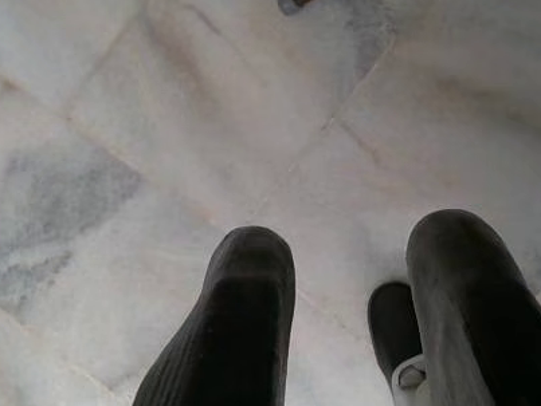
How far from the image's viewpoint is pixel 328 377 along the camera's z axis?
2.132 feet

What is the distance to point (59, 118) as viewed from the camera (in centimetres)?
71.9

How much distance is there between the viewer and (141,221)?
696 millimetres

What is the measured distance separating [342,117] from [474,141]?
0.159 m

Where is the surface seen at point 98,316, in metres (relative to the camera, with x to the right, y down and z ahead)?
(-0.215, 0.144, 0.702)

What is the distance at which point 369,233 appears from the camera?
25.53 inches

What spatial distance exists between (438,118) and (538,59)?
13.6 cm

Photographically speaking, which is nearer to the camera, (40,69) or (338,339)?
(338,339)

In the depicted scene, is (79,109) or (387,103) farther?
(79,109)

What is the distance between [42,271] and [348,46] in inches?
18.75

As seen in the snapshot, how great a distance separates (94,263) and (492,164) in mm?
503

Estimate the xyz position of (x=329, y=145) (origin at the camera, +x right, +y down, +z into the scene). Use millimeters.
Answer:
(72, -69, 660)

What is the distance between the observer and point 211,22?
691 millimetres

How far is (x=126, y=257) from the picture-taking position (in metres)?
0.698

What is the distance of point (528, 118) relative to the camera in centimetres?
62.4

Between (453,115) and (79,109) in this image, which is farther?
(79,109)

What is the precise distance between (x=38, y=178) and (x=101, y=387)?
27.7 cm

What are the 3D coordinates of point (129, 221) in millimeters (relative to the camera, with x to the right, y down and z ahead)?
(-174, 24, 698)

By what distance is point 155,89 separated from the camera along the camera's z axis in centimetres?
69.9

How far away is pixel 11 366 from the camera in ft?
2.363

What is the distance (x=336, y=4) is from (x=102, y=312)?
0.479 meters
